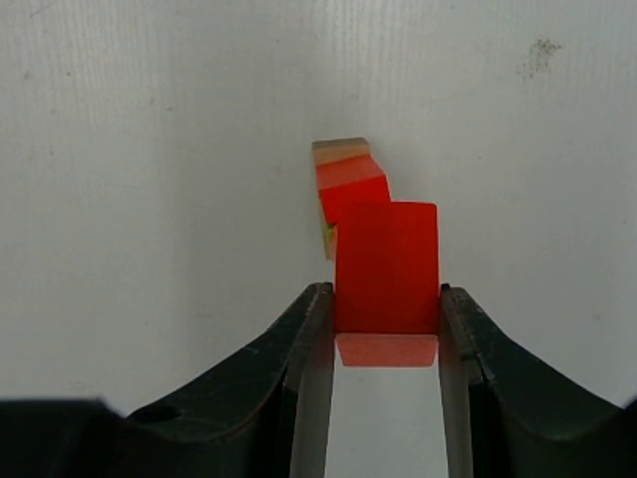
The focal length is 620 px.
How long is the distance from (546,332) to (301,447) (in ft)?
0.848

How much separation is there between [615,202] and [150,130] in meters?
0.226

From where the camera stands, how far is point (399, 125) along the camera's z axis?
0.934 ft

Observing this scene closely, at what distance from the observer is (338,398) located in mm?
326

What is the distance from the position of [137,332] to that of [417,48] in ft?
0.617

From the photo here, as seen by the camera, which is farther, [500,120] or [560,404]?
[500,120]

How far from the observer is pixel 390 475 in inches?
13.41

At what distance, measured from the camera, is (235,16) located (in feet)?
0.883

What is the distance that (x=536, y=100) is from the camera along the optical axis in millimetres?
282

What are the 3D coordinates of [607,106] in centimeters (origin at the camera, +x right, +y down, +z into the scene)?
(13.9, -6.4, 28.4)

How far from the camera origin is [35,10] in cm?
26.7

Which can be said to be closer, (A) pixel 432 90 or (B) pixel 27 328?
(A) pixel 432 90

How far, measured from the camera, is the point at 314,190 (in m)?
0.293

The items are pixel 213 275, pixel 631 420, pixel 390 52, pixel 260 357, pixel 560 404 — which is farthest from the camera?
pixel 213 275

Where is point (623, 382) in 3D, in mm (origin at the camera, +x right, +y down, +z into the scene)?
(168, 80, 329)

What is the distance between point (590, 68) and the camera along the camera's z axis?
27.9 centimetres

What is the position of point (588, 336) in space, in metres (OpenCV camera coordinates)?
(0.144, 0.052, 0.320)

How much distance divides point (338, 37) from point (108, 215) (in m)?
0.132

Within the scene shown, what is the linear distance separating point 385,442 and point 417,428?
0.061ft

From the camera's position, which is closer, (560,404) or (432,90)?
(560,404)

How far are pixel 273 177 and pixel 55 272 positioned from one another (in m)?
0.110

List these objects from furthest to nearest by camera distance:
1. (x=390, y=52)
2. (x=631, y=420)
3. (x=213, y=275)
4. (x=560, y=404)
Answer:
1. (x=213, y=275)
2. (x=390, y=52)
3. (x=560, y=404)
4. (x=631, y=420)

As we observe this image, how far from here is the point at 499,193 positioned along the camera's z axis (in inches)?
11.63
